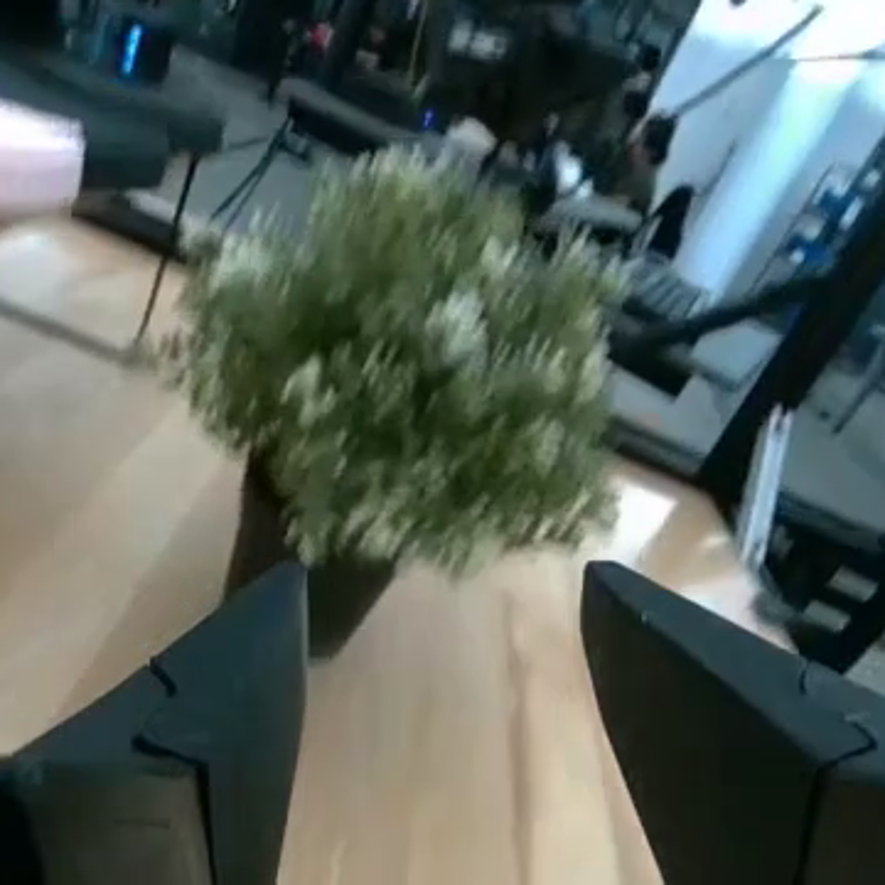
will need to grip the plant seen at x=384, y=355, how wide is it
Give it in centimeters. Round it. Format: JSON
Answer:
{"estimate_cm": 18}
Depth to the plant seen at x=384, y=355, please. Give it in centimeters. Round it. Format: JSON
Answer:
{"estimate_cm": 30}
